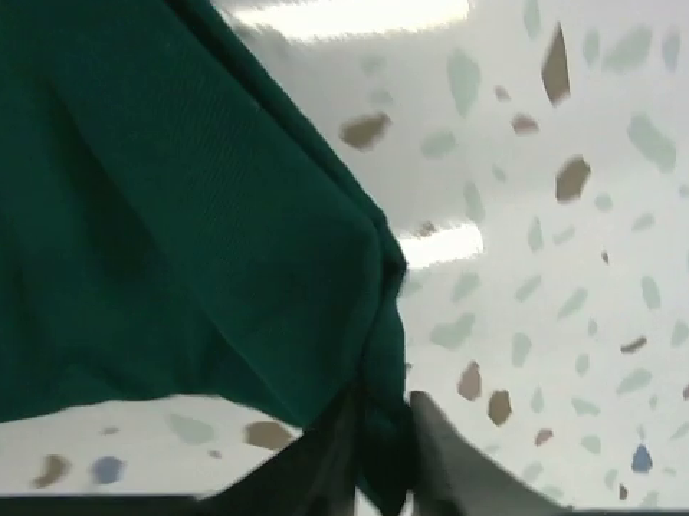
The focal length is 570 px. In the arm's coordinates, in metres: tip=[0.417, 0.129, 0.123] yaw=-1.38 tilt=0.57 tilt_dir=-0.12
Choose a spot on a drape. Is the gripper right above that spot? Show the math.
Drape: at (380, 446)
Where the gripper would land: (383, 404)
Error right in the image ≈ -0.005 m
Error up in the image ≈ 0.001 m
Image right, in the arm's axes = (cos(yaw), sin(yaw)) = (cos(-1.38), sin(-1.38)) = (0.190, -0.982)
Image up, in the arm's axes = (-sin(yaw), cos(yaw)) = (0.982, 0.190)
Move = error right × image right + error up × image up = -0.005 × (0.190, -0.982) + 0.001 × (0.982, 0.190) = (0.000, 0.005) m
Goal = tip + move = (0.417, 0.129) + (0.000, 0.005) = (0.417, 0.134) m
Distance to move = √(0.000² + 0.005²) = 0.005 m
Lined up (within 0.02 m)? 0.005 < 0.02, so yes
